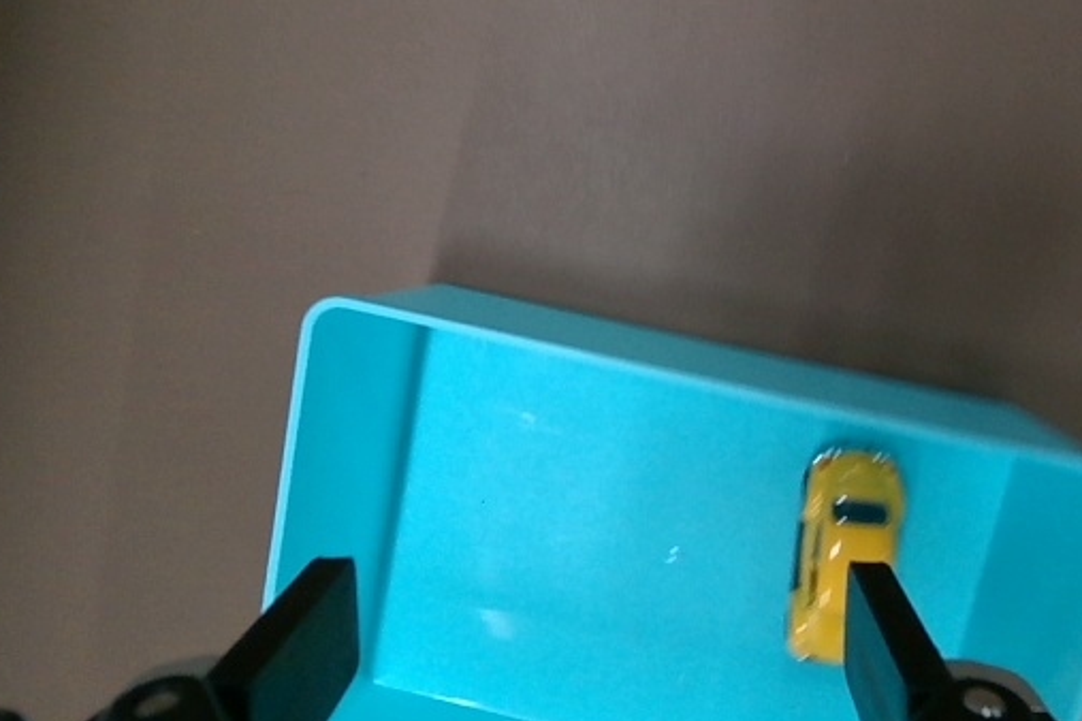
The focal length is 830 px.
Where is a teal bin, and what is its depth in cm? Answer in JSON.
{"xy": [558, 491], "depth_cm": 41.6}
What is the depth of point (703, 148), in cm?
38.8
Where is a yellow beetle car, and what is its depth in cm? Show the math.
Location: (852, 495)
Endpoints: (832, 663), (861, 451)
Size in the image = √((861 - 832)² + (663 - 451)²) = 214 px
Real size ≈ 9.9 cm
Depth = focal length × real size / size in the image = 830 × 9.9 / 214 = 38.4 cm
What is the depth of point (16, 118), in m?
0.408
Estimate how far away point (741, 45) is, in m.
0.381
